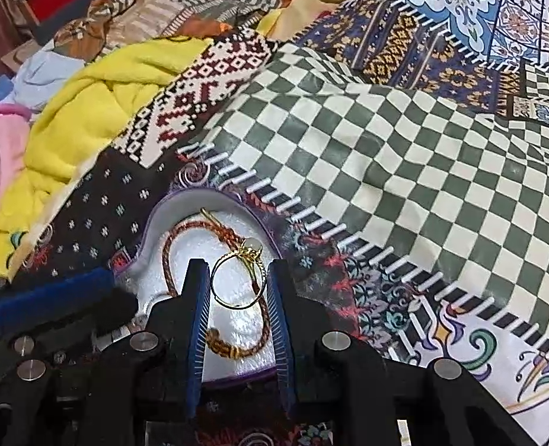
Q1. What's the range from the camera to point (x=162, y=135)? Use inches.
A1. 9.5 inches

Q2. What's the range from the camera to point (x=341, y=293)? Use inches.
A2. 7.3 inches

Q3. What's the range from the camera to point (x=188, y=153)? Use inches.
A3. 8.9 inches

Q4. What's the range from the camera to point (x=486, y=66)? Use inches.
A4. 13.1 inches

